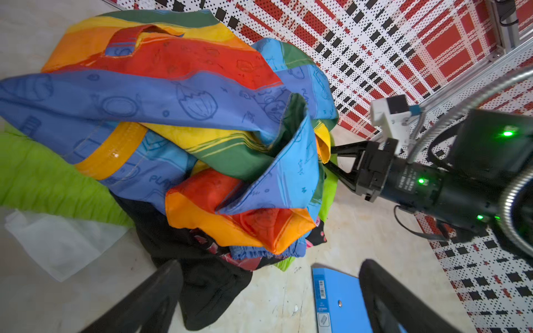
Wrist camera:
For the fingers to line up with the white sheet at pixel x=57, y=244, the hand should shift 6.6 in to the left.
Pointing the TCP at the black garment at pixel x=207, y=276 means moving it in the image down.
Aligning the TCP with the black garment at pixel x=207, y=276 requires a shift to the left.
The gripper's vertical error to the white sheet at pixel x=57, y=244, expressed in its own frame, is 1.3 in down.
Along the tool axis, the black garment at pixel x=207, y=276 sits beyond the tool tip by 2.3 in.
